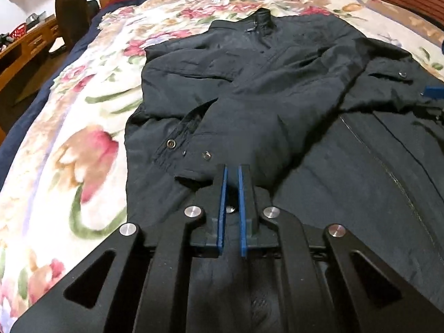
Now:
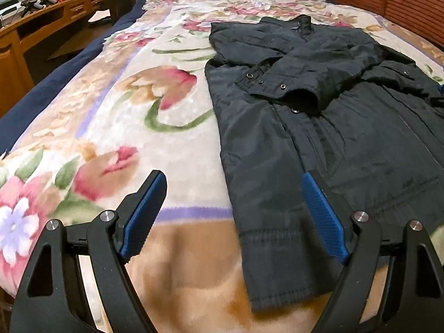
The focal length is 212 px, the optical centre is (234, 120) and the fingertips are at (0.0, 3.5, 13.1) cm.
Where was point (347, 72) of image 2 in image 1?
[315, 108]
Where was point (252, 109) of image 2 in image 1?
[173, 205]
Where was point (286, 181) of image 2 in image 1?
out of view
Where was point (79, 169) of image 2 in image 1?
[29, 281]
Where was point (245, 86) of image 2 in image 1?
[166, 163]
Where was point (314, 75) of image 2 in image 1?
[254, 135]
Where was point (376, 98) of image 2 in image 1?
[361, 148]
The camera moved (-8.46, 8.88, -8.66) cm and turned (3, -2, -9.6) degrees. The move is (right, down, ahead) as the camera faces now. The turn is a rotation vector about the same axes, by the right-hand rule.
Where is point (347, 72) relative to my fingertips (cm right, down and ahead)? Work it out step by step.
In image 1: (315, 108)
Lens distortion: too large to triangulate
Depth ≈ 28.3 cm
Right of the camera ≈ 17.1 cm
Down from the camera ≈ -7.3 cm
Offset = (right, down, depth) - fingertips = (17.1, -7.3, 28.3) - (0.0, 3.5, 13.1) = (17.1, -10.8, 15.2) cm
Would the fingertips close on that exact spot? no
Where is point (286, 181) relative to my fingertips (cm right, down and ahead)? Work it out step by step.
In image 1: out of view, so can't triangulate
Depth ≈ 14.6 cm
Right of the camera ≈ 3.8 cm
Down from the camera ≈ 4.4 cm
Offset = (right, down, depth) - fingertips = (3.8, 4.4, 14.6) - (0.0, 3.5, 13.1) = (3.8, 0.9, 1.5) cm
Would the fingertips close on that exact spot? maybe
